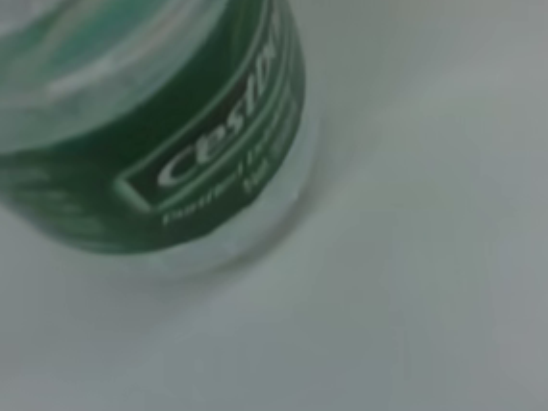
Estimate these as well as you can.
Input: Check whether the distance from the camera to the point at [547, 244] exceeds 9 cm.
(A) Yes
(B) No
Output: A
Input: Between the point at [483, 204] and the point at [260, 0], what's closest to the camera?
(A) the point at [483, 204]
(B) the point at [260, 0]
Output: B
Input: what depth is the point at [547, 269] at
(A) 2 cm
(B) 21 cm
(C) 10 cm
(D) 5 cm
Output: B
